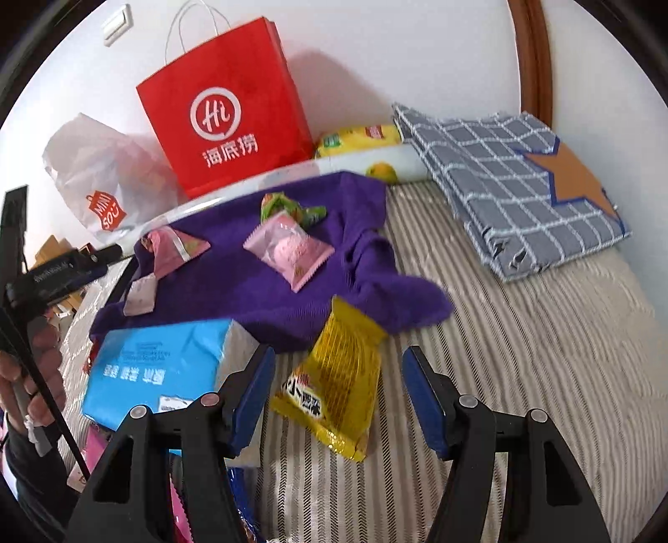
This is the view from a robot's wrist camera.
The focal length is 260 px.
(1) Estimate the offset from the camera to the pink peach packet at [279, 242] in inches, expressed along x right, y down, z forward.
Solution: (-2.1, -1.5, 8.8)
